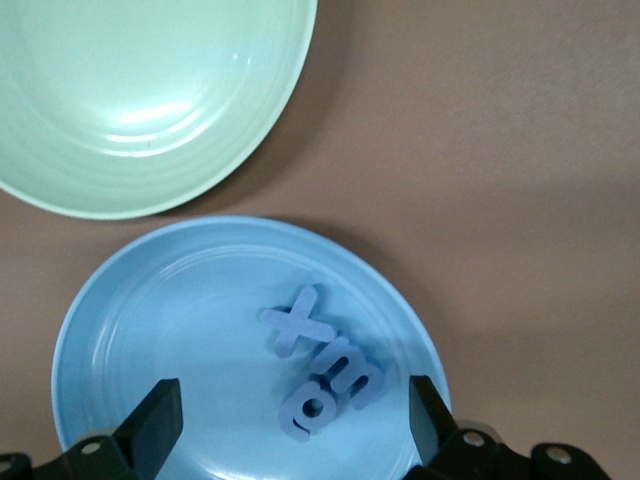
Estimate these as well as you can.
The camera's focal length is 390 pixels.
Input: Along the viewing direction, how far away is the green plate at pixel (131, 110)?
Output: Roughly 19.3 cm from the viewpoint.
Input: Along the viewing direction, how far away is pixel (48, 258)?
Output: Roughly 21.3 cm from the viewpoint.
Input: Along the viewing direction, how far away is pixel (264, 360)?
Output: Roughly 20.1 cm from the viewpoint.
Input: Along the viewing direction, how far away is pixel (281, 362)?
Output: Roughly 19.9 cm from the viewpoint.
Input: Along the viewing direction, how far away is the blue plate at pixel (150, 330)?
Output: Roughly 20.5 cm from the viewpoint.
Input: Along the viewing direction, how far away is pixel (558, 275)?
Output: Roughly 18.5 cm from the viewpoint.
